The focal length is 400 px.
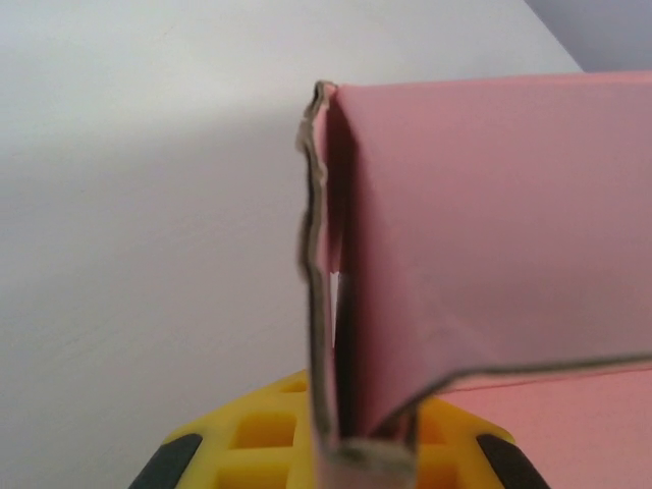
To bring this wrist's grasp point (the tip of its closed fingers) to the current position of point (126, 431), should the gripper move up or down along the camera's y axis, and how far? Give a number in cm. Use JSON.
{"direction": "down", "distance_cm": 2.2}

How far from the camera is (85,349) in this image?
0.12m

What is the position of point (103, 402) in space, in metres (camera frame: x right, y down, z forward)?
(-0.067, 0.048, 0.121)

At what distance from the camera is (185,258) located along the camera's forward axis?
6.05 inches

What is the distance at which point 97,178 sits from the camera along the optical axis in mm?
150

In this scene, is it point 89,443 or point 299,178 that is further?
point 299,178

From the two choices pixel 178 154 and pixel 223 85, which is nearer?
pixel 178 154

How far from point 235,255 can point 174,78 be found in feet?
0.31

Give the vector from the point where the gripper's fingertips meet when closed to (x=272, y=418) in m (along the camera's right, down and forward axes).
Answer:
(-0.011, -0.003, -0.021)

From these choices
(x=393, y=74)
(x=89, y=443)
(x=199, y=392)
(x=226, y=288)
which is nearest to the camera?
(x=89, y=443)

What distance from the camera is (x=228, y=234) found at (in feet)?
0.55

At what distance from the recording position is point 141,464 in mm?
118

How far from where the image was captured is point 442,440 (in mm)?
63

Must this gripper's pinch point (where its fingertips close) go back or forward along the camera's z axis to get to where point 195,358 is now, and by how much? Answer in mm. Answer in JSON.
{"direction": "forward", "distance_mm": 46}

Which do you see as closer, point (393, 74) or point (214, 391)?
point (214, 391)

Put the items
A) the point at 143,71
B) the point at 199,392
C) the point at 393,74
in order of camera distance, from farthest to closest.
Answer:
the point at 393,74, the point at 143,71, the point at 199,392

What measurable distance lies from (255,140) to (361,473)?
0.555 ft

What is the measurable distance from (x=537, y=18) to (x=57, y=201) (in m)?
0.63

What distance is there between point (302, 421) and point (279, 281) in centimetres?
10.2

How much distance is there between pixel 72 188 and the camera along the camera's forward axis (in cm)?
14.4

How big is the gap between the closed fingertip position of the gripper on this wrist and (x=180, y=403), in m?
0.06

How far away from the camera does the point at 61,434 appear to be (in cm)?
11.2

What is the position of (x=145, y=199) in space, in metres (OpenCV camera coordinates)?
(-0.070, -0.018, 0.156)

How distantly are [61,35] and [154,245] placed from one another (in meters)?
0.10

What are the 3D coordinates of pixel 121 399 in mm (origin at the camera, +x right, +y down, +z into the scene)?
(-63, 48, 123)

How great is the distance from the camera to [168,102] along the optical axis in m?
0.18

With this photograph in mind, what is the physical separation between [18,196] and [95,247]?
0.097 ft
